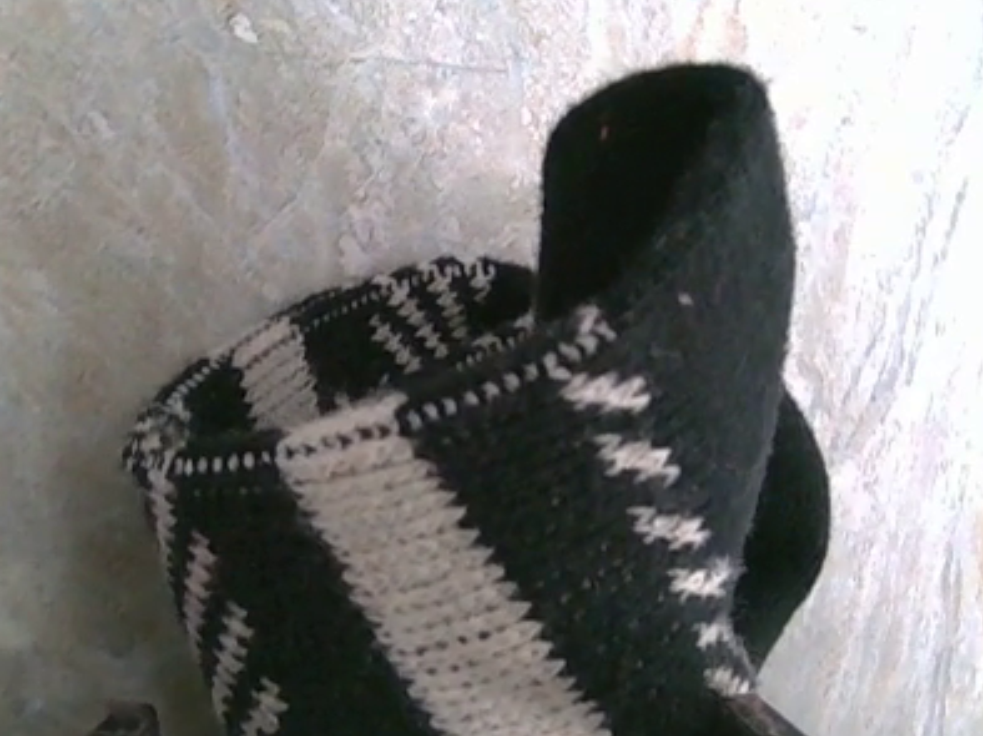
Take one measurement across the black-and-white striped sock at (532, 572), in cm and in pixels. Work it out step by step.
Actual size: about 5.0 cm
Endpoints: (214, 687), (760, 490)
Size in pixels = sqrt((760 - 214)^2 + (687 - 490)^2) = 580 px
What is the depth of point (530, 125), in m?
0.148
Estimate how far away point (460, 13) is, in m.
0.137
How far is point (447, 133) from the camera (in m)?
0.136
